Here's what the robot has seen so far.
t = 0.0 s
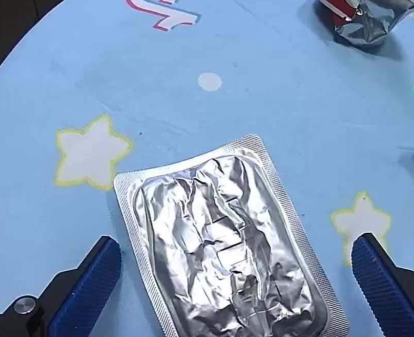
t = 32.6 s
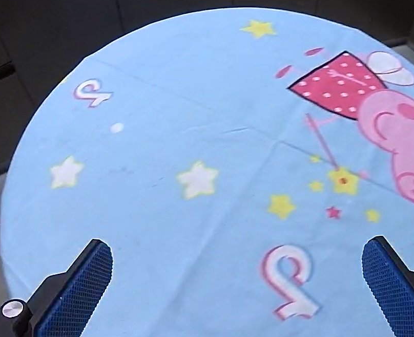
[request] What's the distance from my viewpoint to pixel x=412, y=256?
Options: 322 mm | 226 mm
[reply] 226 mm
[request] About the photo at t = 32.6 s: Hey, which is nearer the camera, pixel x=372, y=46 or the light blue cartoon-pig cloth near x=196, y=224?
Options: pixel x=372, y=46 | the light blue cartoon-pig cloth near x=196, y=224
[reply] the light blue cartoon-pig cloth near x=196, y=224
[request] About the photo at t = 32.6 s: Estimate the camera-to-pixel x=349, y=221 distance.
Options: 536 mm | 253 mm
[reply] 253 mm
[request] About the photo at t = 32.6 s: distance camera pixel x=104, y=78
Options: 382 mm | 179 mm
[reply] 382 mm
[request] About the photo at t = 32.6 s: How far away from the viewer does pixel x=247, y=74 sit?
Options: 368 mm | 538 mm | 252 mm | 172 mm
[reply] 368 mm
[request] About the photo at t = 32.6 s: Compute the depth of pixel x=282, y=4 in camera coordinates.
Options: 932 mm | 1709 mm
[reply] 932 mm
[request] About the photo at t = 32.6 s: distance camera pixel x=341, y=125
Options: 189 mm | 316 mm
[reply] 316 mm
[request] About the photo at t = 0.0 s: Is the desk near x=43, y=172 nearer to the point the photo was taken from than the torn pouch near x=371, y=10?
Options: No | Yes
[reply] Yes
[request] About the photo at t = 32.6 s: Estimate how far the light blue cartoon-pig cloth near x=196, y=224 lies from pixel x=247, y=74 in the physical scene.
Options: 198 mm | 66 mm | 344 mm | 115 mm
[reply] 198 mm
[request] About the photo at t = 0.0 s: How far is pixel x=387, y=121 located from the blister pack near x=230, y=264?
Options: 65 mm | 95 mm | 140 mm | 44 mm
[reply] 140 mm
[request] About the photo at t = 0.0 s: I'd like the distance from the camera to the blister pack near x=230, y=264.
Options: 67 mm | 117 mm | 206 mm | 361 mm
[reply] 117 mm
